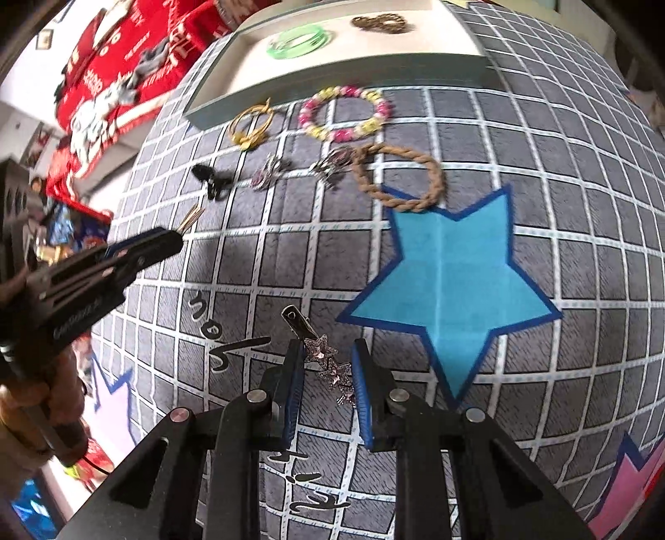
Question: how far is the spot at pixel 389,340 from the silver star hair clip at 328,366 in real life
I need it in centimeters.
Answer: 3.7

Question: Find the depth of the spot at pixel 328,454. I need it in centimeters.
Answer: 13.4

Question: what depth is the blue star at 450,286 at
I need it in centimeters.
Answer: 12.9

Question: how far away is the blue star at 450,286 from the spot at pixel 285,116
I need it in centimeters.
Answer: 19.1

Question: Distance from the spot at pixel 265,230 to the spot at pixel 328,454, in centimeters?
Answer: 15.5

